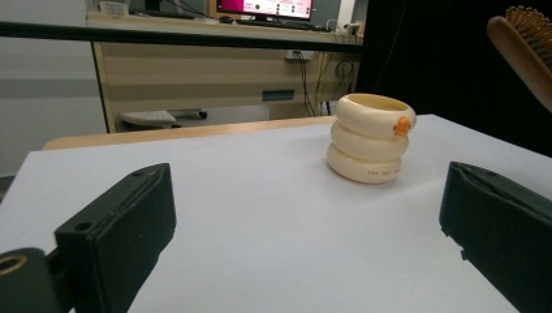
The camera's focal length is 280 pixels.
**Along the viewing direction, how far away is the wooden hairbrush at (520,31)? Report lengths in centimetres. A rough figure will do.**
29

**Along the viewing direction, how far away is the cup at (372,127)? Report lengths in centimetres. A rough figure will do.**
33

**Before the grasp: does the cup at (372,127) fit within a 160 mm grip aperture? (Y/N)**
Y

